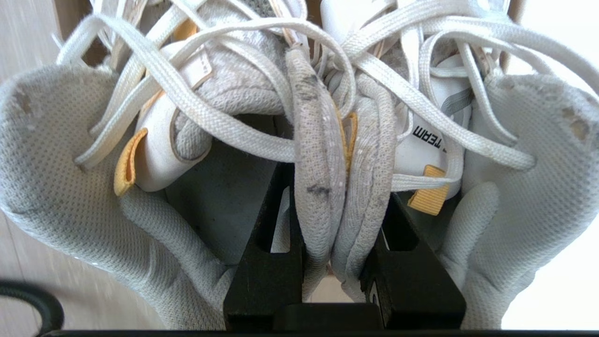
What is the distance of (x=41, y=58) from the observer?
343mm

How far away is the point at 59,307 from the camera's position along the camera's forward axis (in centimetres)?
35.8
